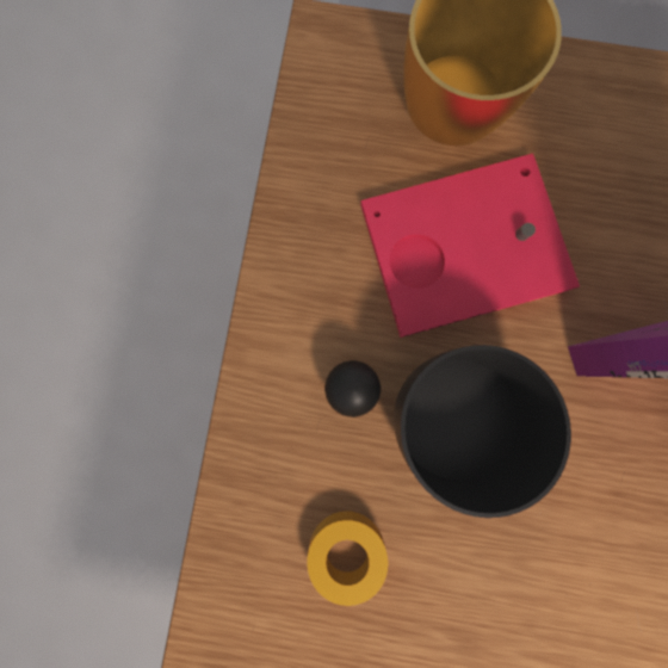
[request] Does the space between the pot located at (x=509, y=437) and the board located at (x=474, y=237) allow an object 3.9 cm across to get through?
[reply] no
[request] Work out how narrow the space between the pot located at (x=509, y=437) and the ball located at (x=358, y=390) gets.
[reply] about 1.2 cm
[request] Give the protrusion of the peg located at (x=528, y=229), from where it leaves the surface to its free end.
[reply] about 1.1 cm
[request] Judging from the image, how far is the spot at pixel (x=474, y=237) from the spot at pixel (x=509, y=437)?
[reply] about 16.2 cm
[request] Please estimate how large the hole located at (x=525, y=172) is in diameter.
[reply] about 0.8 cm
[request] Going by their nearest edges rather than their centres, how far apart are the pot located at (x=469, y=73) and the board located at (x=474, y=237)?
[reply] about 2.3 cm
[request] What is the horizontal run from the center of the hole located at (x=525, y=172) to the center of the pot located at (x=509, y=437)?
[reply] about 21.1 cm
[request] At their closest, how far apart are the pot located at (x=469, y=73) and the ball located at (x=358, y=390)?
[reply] about 19.4 cm
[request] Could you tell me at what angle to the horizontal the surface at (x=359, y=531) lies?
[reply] about 1°
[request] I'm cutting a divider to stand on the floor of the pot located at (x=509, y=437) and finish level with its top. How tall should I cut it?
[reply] about 5.9 cm
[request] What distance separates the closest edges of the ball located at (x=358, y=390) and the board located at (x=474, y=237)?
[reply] about 3.7 cm
